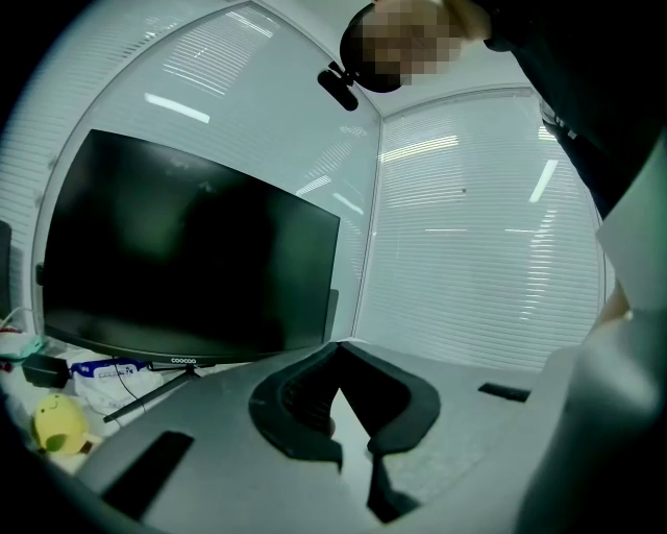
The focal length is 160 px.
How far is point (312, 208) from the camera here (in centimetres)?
36.7

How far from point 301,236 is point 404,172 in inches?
31.75

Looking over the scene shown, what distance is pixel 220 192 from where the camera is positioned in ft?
0.755

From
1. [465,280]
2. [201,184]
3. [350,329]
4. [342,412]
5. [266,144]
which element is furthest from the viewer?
[350,329]

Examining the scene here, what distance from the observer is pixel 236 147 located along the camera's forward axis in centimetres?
35.9

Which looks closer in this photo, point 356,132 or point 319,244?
point 319,244

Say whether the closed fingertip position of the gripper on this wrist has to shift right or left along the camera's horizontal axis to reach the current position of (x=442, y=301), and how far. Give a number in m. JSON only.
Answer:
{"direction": "right", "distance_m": 0.465}

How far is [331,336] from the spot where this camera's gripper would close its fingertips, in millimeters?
667

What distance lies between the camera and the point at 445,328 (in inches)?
22.30

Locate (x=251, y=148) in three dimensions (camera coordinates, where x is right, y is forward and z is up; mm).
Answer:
(-256, 393, 370)

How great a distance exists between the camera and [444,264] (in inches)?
24.05

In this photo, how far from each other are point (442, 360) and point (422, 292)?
318mm

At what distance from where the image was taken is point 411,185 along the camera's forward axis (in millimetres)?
754

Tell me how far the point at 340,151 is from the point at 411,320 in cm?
87.7

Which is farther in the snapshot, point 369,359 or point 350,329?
point 350,329

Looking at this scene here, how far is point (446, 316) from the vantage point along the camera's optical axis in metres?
0.572

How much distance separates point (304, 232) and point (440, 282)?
2.014 ft

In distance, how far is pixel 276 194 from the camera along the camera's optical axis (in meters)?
0.304

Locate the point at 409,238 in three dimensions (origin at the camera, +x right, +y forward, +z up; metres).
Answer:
(0.379, 0.737, 0.141)

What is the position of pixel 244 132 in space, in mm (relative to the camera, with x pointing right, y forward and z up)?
(-278, 364, 418)

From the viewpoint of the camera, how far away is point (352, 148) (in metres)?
0.729

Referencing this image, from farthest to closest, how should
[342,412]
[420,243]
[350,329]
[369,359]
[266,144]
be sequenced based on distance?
[350,329]
[420,243]
[266,144]
[342,412]
[369,359]

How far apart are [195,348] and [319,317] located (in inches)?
10.82

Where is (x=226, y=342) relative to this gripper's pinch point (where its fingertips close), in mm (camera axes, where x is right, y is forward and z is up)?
(-203, 129, -86)

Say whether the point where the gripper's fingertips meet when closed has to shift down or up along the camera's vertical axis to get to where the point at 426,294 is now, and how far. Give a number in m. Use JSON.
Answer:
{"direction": "down", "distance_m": 0.075}

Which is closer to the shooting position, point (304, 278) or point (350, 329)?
point (304, 278)

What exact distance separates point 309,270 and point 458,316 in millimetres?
637
